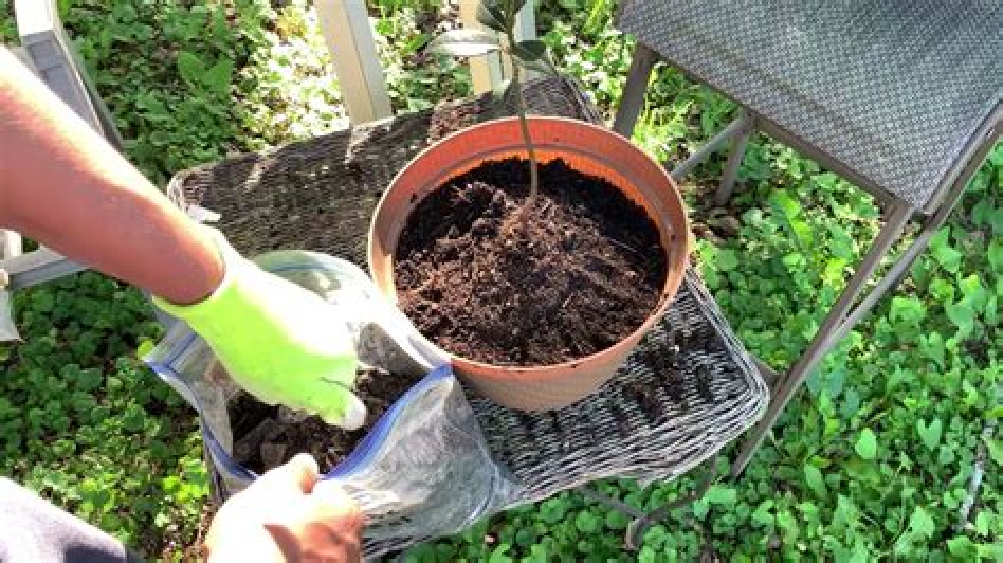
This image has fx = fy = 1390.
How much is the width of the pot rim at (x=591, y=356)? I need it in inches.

Just about 10.2 inches.

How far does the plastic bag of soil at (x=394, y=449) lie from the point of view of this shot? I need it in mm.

Maybe 1115 millimetres.

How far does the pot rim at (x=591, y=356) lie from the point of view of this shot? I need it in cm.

It's 113.4 centimetres away.

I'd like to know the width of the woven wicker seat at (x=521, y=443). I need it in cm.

It measures about 45.2 centimetres.

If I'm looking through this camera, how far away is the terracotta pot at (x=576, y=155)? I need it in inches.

Roughly 49.5 inches.

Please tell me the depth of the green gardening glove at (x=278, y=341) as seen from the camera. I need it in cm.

Roughly 112.4 centimetres.

